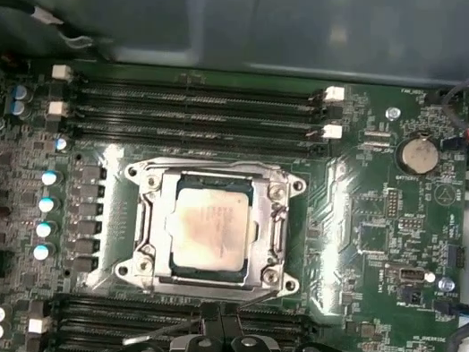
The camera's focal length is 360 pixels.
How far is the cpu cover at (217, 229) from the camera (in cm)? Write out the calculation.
True span ≈ 8.3 cm
Opposite edges: (136, 221), (287, 236)
Span in the image = √((287 − 136)² + (236 − 221)²) = 152 px
Distance = focal length × true span / span in the image = 360 × 8.3 / 152 = 19.7 cm
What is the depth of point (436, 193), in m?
0.201
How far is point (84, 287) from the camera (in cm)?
19.9
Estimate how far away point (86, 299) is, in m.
0.197
